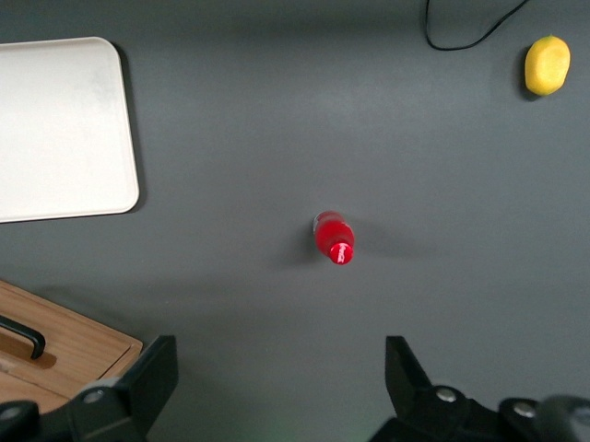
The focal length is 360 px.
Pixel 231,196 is 0.000m above the table.
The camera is 0.587m above the table.
